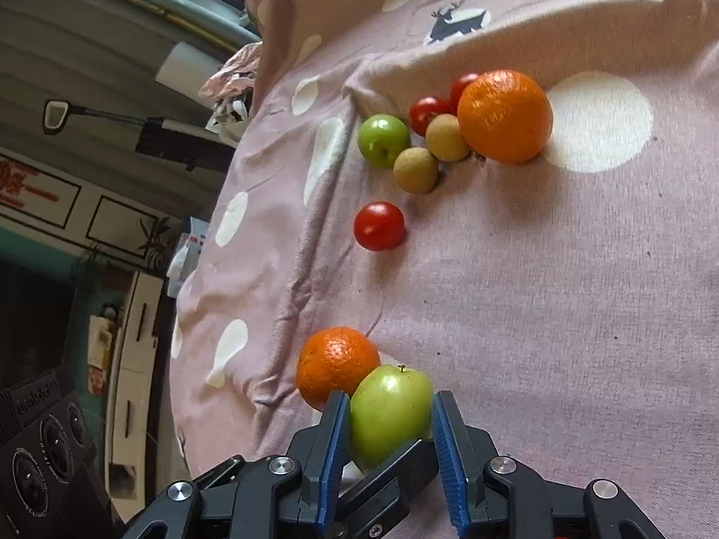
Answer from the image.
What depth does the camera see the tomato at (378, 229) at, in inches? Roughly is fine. 7in
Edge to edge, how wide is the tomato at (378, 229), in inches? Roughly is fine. 1in
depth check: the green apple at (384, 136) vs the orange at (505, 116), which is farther the green apple
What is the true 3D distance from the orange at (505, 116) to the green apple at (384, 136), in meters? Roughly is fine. 0.08m
